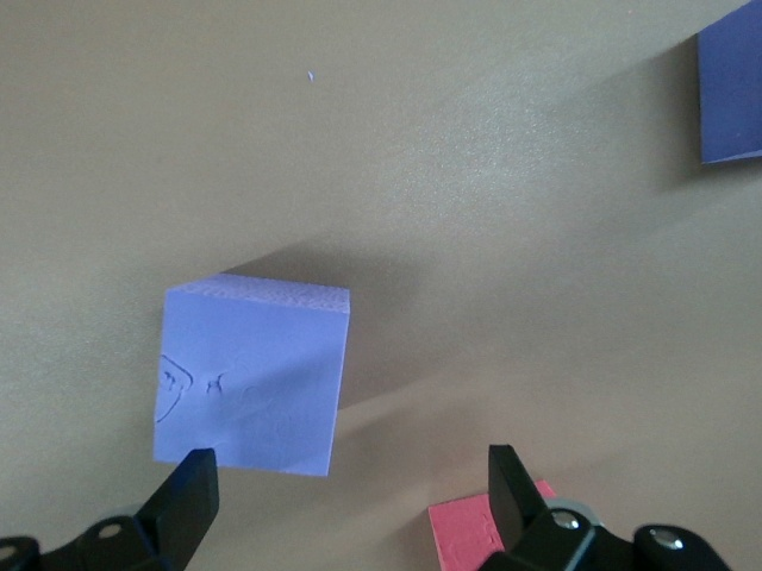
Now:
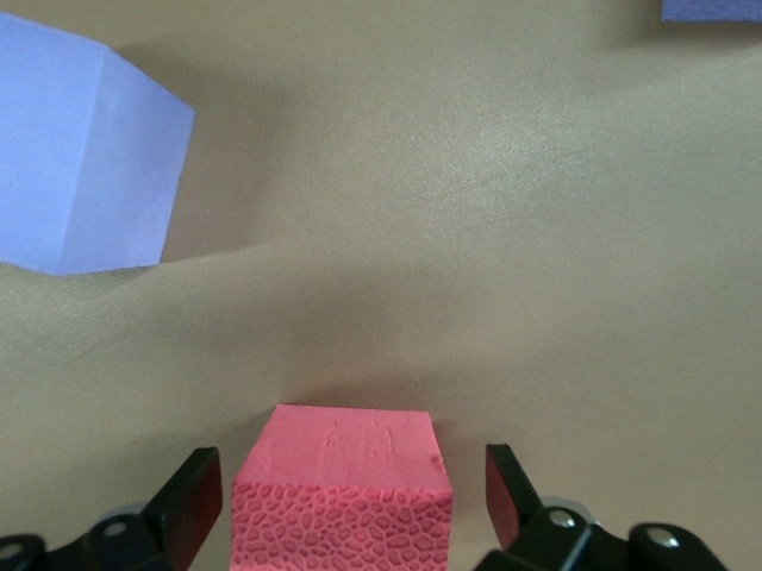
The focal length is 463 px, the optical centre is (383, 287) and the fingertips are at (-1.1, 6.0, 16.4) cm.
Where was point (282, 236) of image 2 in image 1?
[419, 376]
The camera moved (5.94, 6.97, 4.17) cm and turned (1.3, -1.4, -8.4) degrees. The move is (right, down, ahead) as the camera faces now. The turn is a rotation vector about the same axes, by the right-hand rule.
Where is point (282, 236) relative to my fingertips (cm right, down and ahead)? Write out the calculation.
Match in image 1: (419, 376)
Lens distortion: small
With the camera's turn undone = (419, 376) rotated by (-1.3, 1.4, 8.4) degrees = (416, 392)
Shift in y = 392 − 236 = 156 px
Pixels from centre = 392 − 287 = 105 px
Depth = (focal length × move down − pixels from centre × move ahead) / shift = (463 × 6.97 − 105 × 4.17) / 156 = (3227.11 − 437.85) / 156 = 2789.26 / 156 = 17.9 cm
Right of the camera = (x − centre x) × depth / focal length = (282 − 383) × 17.9 / 463 = -3.9 cm
Down from the camera = (y − centre y) × depth / focal length = (236 − 287) × 17.9 / 463 = -2.0 cm
From the fingertips = (right, down, depth) − fingertips = (-3.9, -2.0, 17.9) − (-1.1, 6.0, 16.4) = (-2.8, -8.0, 1.5) cm
Between the fingers? no
